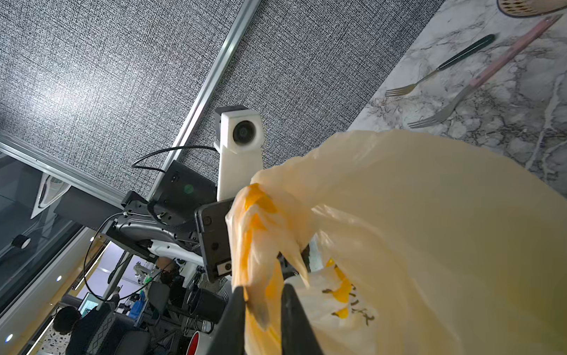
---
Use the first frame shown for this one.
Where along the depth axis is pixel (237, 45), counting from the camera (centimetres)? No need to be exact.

Roughly 62 centimeters.

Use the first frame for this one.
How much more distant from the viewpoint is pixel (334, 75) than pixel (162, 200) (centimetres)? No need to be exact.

Roughly 44 centimeters.

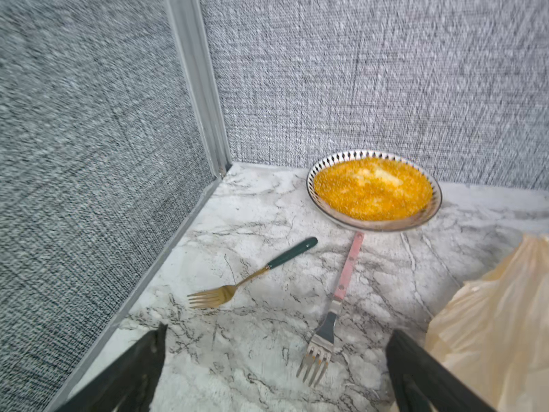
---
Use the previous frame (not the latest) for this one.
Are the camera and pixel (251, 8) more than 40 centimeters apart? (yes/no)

Yes.

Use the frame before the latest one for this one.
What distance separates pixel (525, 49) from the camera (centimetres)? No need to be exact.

Roughly 38 centimeters.

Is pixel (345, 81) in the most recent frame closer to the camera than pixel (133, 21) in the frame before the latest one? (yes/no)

Yes.

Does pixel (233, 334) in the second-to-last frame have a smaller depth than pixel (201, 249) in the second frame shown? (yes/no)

Yes.

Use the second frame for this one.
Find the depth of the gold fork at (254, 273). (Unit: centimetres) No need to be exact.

Roughly 31 centimeters.

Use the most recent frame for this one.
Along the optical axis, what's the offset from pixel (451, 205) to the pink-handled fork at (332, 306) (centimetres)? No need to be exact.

Roughly -12 centimeters.

